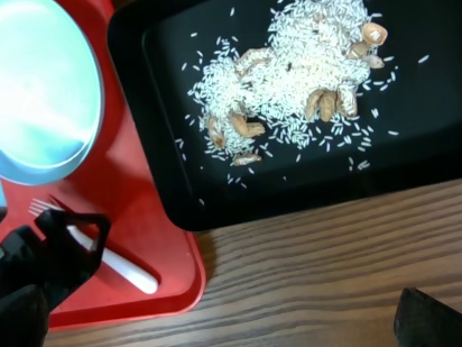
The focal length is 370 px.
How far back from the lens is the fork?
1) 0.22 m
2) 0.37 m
2
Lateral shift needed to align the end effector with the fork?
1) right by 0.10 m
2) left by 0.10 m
2
